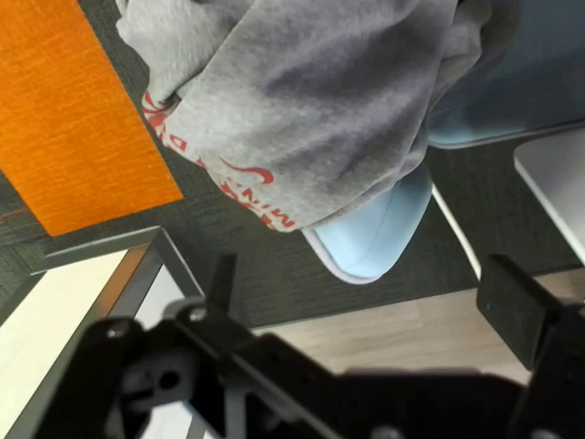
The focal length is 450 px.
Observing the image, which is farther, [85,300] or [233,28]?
[85,300]

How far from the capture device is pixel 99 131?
4.429ft

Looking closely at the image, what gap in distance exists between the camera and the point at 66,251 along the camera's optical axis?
62.98 inches

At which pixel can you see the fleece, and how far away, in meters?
(319, 104), 0.321 meters

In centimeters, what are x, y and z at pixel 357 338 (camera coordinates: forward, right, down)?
(171.1, 24.5, 45.3)

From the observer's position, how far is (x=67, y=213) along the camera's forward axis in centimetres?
151.8

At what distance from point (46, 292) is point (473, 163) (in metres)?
1.386

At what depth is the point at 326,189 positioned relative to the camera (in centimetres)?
35.5

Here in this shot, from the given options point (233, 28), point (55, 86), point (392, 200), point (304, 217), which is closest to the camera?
point (233, 28)

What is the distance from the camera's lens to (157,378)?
11.1cm

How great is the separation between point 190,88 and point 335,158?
121 millimetres

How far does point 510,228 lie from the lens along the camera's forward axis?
141.8cm

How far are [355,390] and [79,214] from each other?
162.0cm

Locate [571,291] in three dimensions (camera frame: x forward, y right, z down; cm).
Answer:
(149.6, 90.6, 23.3)

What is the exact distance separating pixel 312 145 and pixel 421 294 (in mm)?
1389

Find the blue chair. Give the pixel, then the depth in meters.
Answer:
(376, 238), 0.467 meters

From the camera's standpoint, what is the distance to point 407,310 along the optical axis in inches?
63.45

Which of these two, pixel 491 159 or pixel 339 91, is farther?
pixel 491 159

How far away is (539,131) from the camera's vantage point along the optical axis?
63.4cm
